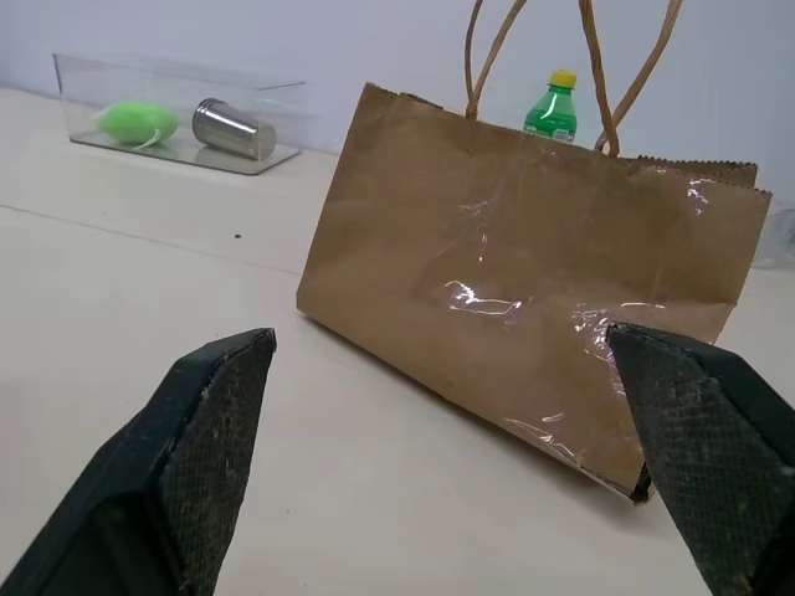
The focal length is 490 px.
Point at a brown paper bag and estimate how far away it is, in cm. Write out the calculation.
Pixel: (528, 267)
Edge pixels: (347, 137), (731, 311)
Apparent span = sqrt((731 - 347)**2 + (311 - 137)**2) = 422 px
True span ~ 20.7 cm
Depth = focal length * true span / apparent span = 490 * 20.7 / 422 = 24.0 cm
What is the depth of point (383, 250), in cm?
27.3
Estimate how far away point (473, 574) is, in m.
0.172
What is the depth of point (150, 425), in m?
0.064
